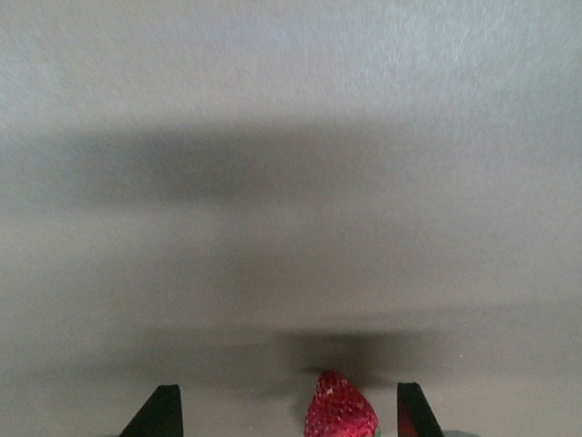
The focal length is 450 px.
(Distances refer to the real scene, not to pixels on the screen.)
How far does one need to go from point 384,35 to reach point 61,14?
0.360ft

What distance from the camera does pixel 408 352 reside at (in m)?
0.18

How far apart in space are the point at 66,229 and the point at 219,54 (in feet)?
0.30

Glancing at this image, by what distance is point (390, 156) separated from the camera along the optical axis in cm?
16.0

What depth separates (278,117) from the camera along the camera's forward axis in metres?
0.16

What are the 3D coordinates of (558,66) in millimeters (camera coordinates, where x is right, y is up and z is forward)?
(91, 52, 147)

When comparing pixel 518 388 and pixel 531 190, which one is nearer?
pixel 531 190

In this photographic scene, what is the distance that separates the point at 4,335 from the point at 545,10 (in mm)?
243

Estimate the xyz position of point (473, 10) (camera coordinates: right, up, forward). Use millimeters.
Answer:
(60, 68, 144)

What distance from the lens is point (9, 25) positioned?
0.16 m

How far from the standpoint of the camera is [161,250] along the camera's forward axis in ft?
0.58

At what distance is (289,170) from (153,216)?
5.5 cm

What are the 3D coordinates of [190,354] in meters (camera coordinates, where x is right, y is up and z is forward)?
(-0.042, -0.058, 0.189)

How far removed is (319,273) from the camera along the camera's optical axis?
174 millimetres

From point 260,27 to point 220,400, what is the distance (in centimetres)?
15.1

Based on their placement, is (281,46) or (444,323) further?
(444,323)

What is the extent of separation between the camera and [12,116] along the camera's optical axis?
0.555ft

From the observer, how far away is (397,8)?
147 millimetres

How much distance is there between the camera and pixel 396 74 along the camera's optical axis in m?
0.15

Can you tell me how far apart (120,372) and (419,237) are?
139 mm
